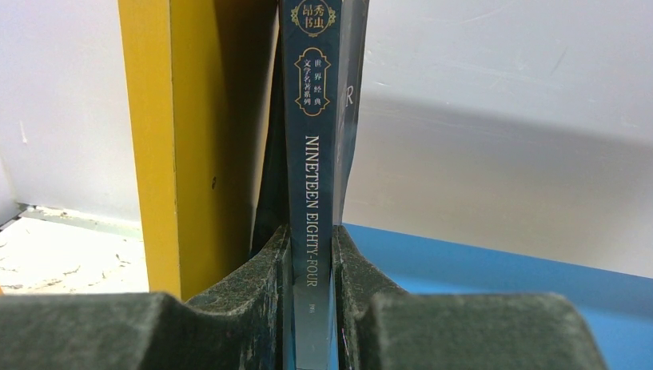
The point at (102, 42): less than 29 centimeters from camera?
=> no
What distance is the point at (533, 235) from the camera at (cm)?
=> 46 centimeters or so.
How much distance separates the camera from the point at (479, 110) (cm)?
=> Somewhere near 39 centimeters.
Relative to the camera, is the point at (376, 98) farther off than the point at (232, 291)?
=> yes
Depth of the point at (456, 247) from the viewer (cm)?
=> Somewhere near 35 centimeters.
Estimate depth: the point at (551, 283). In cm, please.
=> Roughly 33 centimeters from the viewpoint.
